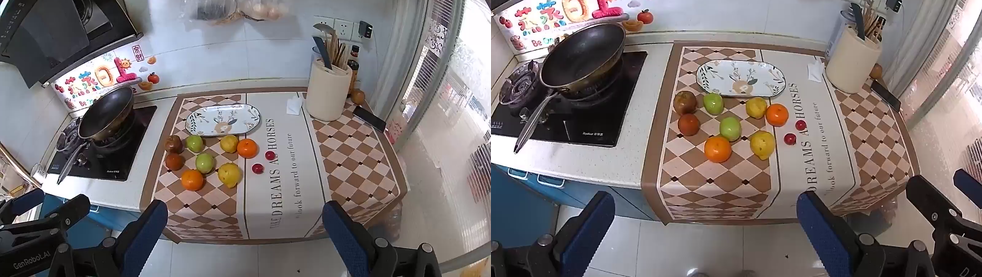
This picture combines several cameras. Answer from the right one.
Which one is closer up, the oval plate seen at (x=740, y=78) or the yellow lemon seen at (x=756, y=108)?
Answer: Between the oval plate seen at (x=740, y=78) and the yellow lemon seen at (x=756, y=108), the lens is nearest to the yellow lemon.
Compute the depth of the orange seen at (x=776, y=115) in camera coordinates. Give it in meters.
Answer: Relative to the camera, the orange seen at (x=776, y=115) sits at a depth of 0.566 meters.
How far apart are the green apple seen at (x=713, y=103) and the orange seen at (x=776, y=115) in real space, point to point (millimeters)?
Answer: Between the green apple seen at (x=713, y=103) and the orange seen at (x=776, y=115), the distance is 171 millimeters.
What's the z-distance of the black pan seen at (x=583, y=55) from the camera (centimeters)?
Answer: Relative to the camera, the black pan seen at (x=583, y=55) sits at a depth of 67.6 centimeters.
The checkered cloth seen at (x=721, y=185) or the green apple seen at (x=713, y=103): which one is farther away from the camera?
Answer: Given the checkered cloth seen at (x=721, y=185) and the green apple seen at (x=713, y=103), the farther one from the lens is the green apple.
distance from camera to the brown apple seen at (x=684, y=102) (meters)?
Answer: The distance between the lens and the brown apple seen at (x=684, y=102) is 0.577 meters.
